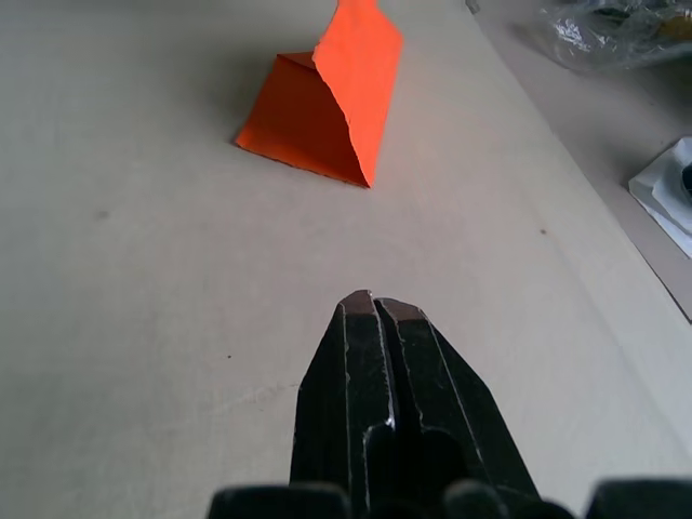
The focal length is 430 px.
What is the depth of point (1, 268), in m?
0.156
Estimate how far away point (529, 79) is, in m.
0.329
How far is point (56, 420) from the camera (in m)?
0.137
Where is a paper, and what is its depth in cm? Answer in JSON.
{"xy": [335, 75], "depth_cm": 19.3}
